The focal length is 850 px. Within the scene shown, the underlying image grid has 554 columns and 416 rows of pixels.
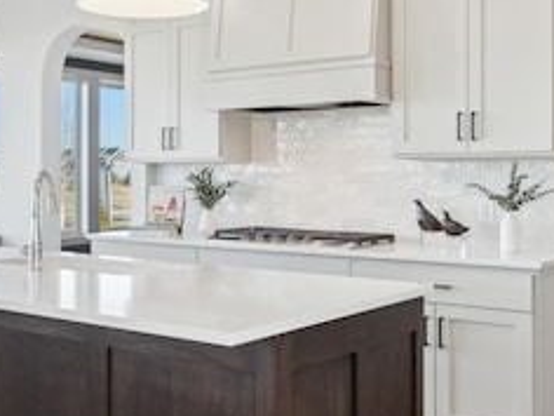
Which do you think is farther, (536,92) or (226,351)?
(536,92)

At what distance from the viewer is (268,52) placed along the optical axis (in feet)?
15.0

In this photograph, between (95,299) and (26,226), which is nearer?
(95,299)

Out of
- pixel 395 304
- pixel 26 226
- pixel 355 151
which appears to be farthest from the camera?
pixel 26 226

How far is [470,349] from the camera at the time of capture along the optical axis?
3847 mm

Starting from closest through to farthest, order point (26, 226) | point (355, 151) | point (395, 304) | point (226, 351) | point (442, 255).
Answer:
point (226, 351) → point (395, 304) → point (442, 255) → point (355, 151) → point (26, 226)

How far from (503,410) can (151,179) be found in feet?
8.97

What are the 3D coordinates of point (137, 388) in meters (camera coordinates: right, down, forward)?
(-0.39, 0.50, 2.33)

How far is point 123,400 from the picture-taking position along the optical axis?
7.74ft

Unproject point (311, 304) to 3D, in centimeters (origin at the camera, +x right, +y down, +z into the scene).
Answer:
(8, 26, 233)

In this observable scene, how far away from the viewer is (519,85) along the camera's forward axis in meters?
4.06

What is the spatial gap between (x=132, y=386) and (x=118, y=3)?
128cm

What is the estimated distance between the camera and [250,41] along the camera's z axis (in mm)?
4642

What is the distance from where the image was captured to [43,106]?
6093 millimetres

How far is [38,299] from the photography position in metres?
2.34

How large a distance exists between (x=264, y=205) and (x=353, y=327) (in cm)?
280

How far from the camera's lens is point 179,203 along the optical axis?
216 inches

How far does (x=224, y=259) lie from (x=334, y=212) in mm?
784

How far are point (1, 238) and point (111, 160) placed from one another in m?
2.11

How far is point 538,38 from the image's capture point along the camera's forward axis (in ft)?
13.1

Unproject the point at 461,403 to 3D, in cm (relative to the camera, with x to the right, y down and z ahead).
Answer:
(77, 84, 388)

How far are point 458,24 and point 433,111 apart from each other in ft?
1.38

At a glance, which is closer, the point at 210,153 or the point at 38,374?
the point at 38,374
